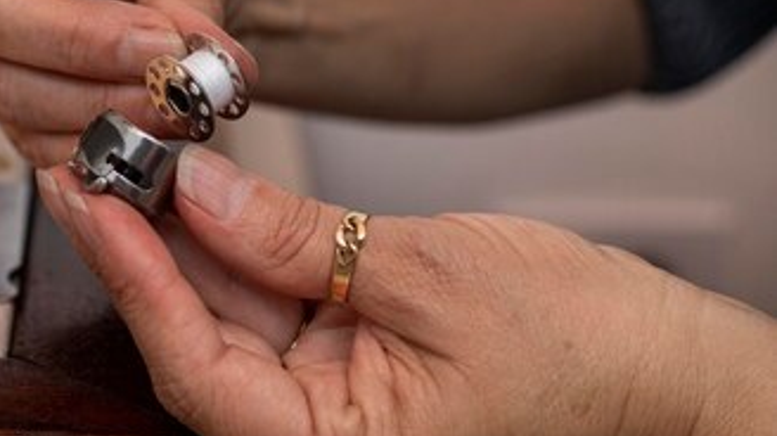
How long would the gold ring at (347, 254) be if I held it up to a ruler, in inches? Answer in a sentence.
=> The longest measurement of the gold ring at (347, 254) is around 0.8 inches.
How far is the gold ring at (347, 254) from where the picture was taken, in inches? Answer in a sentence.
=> The scene depth at the gold ring at (347, 254) is 25.1 inches.
